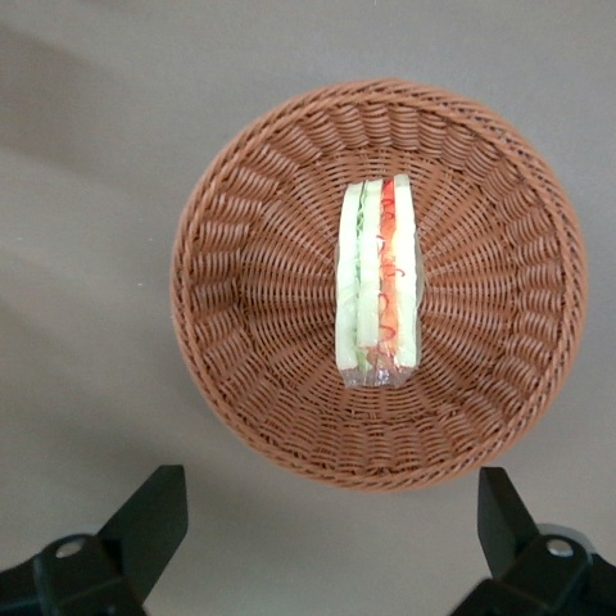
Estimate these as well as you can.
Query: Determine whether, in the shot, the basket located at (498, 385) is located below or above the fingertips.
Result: Above.
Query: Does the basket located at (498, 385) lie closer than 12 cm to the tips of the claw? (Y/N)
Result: N
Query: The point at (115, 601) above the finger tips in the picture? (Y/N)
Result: N.
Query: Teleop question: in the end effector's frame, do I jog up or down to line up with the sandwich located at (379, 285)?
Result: Up.
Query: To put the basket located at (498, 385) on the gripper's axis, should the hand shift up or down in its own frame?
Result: Down.
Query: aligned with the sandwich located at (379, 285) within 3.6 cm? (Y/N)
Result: N
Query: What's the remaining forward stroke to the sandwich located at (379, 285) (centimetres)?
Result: Approx. 14.5 cm.
